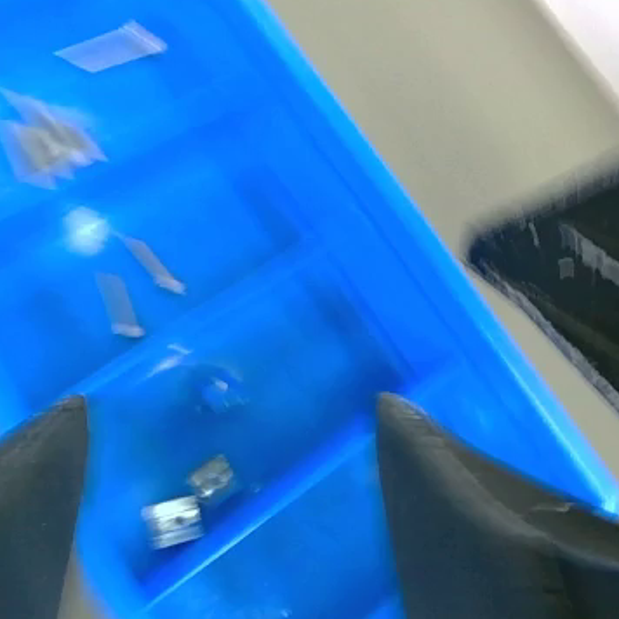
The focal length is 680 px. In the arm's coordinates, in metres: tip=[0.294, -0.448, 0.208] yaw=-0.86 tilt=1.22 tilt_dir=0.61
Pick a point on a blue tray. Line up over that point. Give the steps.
Blue tray: pixel (326, 299)
Going straight down, the gripper lands at: (131, 487)
Gap right in the picture ≈ 0.100 m
Gap up in the picture ≈ 0.100 m
Picture right, in the arm's axes = (cos(yaw), sin(yaw)) = (cos(-0.86), sin(-0.86)) = (0.652, -0.758)
Picture up, in the arm's axes = (-sin(yaw), cos(yaw)) = (0.758, 0.652)
Move = gap right * picture right + gap up * picture up = 0.100 * (0.652, -0.758) + 0.100 * (0.758, 0.652) = (0.141, -0.011) m
New position = tip + move = (0.294, -0.448) + (0.141, -0.011) = (0.435, -0.459) m
Length of the move = sqrt(0.141^2 + (-0.011)^2) = 0.141 m
Already lined up (within 0.02 m)? 0.141 >= 0.02, so no
